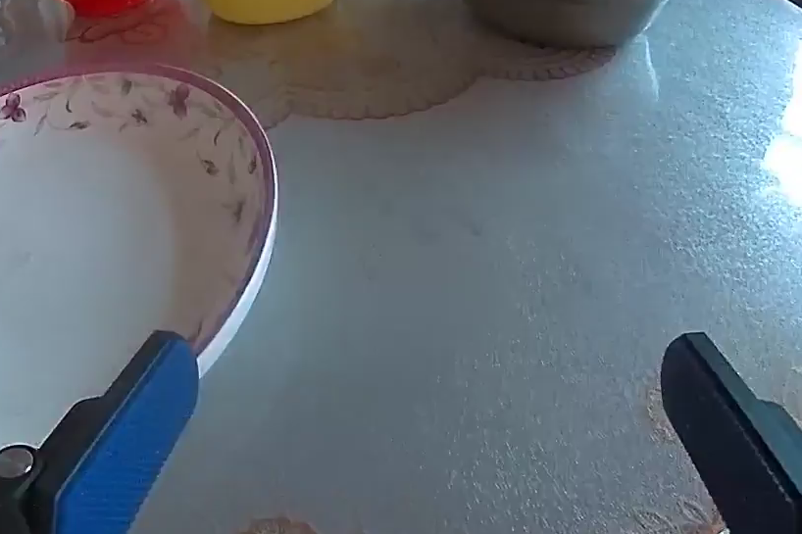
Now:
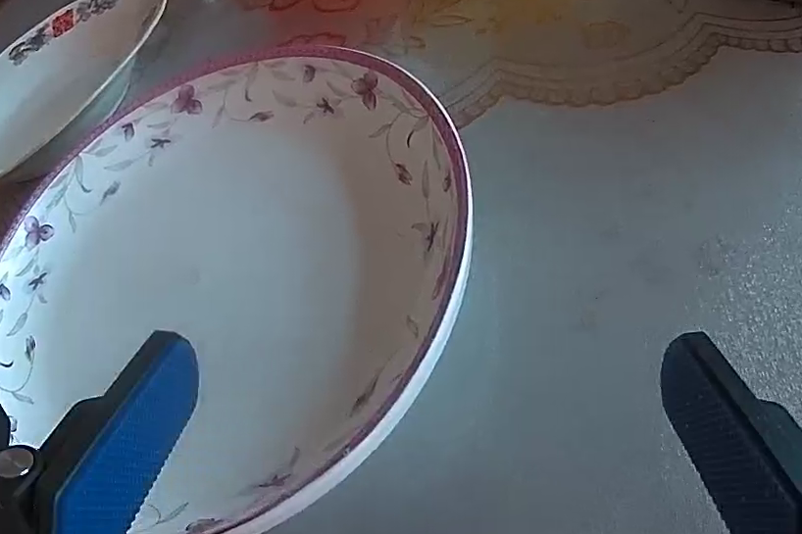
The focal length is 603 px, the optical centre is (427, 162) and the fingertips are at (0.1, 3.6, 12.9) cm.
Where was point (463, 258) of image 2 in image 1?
[271, 223]
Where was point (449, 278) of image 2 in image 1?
[259, 238]
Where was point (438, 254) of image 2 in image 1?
[247, 222]
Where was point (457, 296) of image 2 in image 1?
[267, 252]
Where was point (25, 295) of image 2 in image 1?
out of view
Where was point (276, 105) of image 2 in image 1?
[94, 115]
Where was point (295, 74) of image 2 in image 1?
[113, 88]
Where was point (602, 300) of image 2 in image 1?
[391, 260]
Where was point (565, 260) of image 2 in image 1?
[354, 231]
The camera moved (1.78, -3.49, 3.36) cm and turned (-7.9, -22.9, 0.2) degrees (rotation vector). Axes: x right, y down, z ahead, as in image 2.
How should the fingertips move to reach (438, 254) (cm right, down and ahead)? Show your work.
In image 1: (247, 222)
Lens distortion: small
With the camera's turn undone = (247, 222) rotated by (7.9, 22.9, -0.2) degrees = (494, 137)
Parallax in y = 137 - 254 = -117 px
Pixels from centre = 137 - 162 = -25 px
Depth = (focal length · move down - pixels from centre · move ahead) / parallax = (603 · (-3.49) - (-25) · 3.36) / (-117) = (-2104.47 - (-84)) / (-117) = -2020.47 / (-117) = 17.3 cm
Right of the camera = (x - centre x) · depth / focal length = (438 - 427) · 17.3 / 603 = 0.3 cm
Down from the camera = (y - centre y) · depth / focal length = (254 - 162) · 17.3 / 603 = 2.6 cm
From the fingertips = (right, down, depth) - fingertips = (0.3, 2.6, 17.3) - (0.1, 3.6, 12.9) = (0.2, -1.0, 4.4) cm
Between the fingers? no
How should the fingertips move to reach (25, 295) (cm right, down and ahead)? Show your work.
In image 1: out of view, so can't triangulate
Depth ≈ 21.0 cm
Right of the camera ≈ -17.1 cm
Down from the camera ≈ 5.7 cm
From the fingertips = (right, down, depth) - fingertips = (-17.1, 5.7, 21.0) - (0.1, 3.6, 12.9) = (-17.2, 2.1, 8.1) cm
Between the fingers? no
